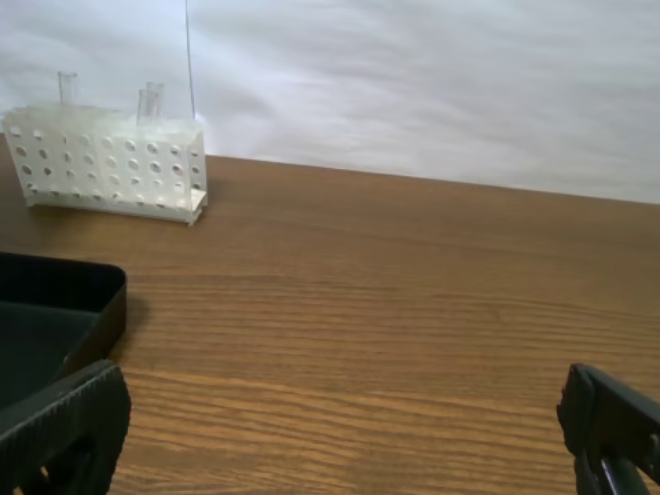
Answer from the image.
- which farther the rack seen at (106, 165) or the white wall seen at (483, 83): the white wall
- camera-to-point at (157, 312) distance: 14.3 in
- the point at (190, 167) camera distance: 18.1 in
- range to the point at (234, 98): 23.3 in
